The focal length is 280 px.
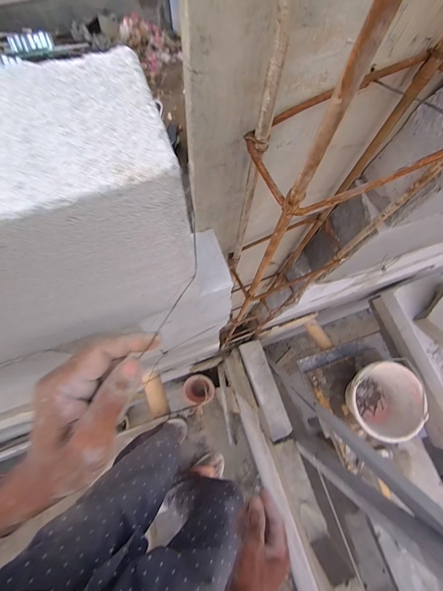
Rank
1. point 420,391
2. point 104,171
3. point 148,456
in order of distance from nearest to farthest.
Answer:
point 104,171 < point 148,456 < point 420,391

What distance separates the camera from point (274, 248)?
0.243 metres

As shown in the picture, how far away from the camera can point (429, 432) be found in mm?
1113

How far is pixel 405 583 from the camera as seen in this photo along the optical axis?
0.989 metres

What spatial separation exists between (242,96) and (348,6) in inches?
2.61

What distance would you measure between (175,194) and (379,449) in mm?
1278

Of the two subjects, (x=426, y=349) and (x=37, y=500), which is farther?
(x=426, y=349)

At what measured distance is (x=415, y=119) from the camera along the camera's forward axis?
255mm

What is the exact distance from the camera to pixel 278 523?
420mm

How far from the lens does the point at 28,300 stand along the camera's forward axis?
16.7cm

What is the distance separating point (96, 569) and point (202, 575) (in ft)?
0.586

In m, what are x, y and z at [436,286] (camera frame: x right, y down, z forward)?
(0.789, -0.032, 1.044)

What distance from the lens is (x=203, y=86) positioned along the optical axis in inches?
6.34

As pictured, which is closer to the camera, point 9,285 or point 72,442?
point 9,285

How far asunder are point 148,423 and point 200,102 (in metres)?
1.186

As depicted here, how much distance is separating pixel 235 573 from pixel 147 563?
0.662 feet

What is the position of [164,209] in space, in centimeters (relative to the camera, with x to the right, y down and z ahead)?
(-2.6, -3.9, 13.0)

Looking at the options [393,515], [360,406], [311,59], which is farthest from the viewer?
[360,406]

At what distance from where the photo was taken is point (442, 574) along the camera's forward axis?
350 mm

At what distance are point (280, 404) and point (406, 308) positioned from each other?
57.5cm

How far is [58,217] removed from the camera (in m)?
0.110

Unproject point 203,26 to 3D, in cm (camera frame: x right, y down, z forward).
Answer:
(-0.9, -12.6, 13.3)
